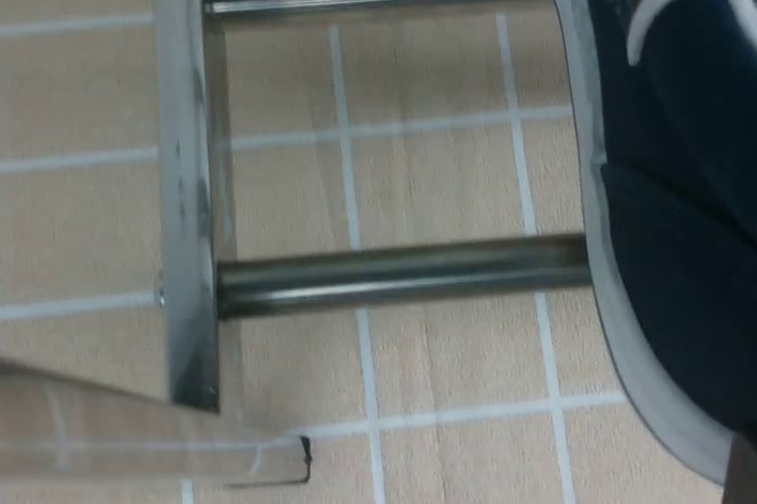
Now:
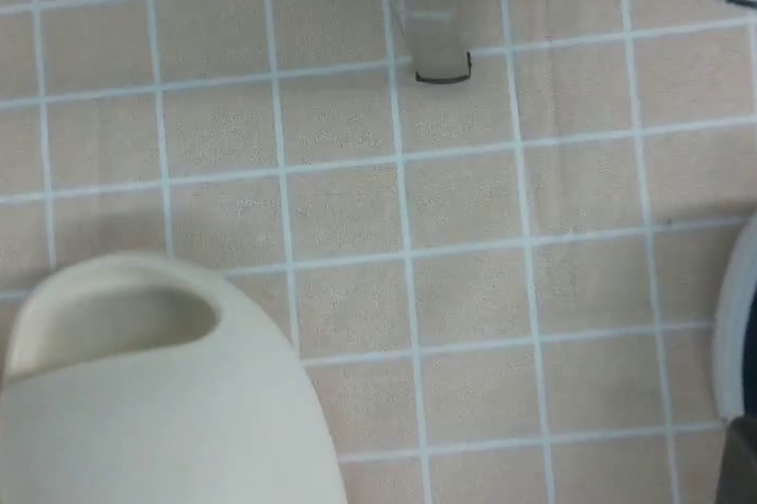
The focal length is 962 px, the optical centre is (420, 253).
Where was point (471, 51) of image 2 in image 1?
[310, 434]
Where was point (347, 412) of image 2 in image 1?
out of view
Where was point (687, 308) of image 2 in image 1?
out of view
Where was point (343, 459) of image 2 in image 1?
out of view
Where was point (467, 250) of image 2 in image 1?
out of view
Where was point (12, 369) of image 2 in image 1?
out of view
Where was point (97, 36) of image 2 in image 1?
out of view
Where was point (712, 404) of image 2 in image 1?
out of view
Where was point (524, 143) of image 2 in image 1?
out of view
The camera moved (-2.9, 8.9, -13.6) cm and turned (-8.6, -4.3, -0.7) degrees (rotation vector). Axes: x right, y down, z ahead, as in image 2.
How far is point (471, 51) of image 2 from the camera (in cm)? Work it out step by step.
Same point in image 1: (310, 434)
Lens distortion: small
Corrected for the turn = (310, 434) rotated by (8.6, 4.3, 0.7) degrees = (383, 286)
Disparity in y = 286 - 51 = 235 px
Pixels from centre = 286 - 253 = 33 px
Depth = (focal length · move down - pixels from centre · move ahead) / disparity = (962 · 8.9 - 33 · (-13.6)) / 235 = (8561.8 - (-448.8)) / 235 = 9010.6 / 235 = 38.3 cm
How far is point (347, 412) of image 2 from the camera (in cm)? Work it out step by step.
Same point in image 1: out of view, so can't triangulate
Depth by eye ≈ 38.0 cm
